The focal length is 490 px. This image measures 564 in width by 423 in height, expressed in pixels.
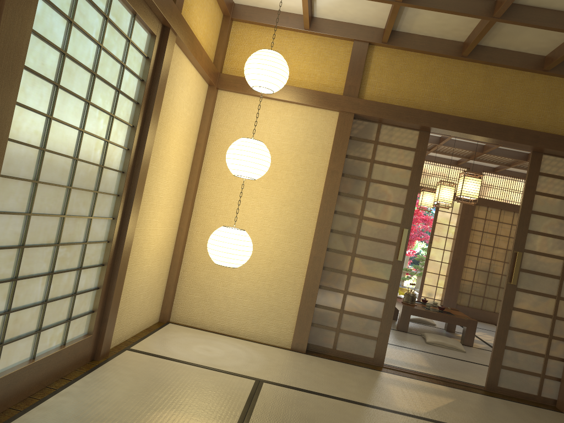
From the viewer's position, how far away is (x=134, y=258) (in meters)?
3.55

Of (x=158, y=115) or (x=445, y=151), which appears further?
(x=445, y=151)

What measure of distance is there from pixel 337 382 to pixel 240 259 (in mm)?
1202

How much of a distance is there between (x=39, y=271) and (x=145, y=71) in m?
1.42

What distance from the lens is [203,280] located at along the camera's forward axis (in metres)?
4.57

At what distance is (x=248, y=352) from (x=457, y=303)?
21.9 ft

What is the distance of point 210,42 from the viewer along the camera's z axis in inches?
170

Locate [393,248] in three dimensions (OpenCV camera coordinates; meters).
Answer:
(1.04, 0.34, 4.57)

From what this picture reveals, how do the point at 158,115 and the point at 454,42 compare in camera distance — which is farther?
the point at 454,42

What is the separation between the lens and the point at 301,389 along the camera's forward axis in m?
3.41

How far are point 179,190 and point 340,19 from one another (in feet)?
6.97

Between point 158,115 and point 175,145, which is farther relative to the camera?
point 175,145

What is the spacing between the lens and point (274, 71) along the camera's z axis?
12.3ft

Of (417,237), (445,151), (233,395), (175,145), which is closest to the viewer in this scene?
(233,395)

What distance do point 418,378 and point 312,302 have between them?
1167mm

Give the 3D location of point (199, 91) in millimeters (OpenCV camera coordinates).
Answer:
(-725, -1060, 4300)

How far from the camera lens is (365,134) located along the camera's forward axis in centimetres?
463

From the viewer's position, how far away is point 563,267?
444cm

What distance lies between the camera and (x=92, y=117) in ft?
8.53

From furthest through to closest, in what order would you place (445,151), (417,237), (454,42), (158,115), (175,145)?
(417,237), (445,151), (454,42), (175,145), (158,115)

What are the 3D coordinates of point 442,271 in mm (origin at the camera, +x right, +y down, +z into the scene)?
(3196, 1201, 9723)

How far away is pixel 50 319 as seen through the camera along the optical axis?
260 cm

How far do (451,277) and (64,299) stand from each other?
8.21 meters
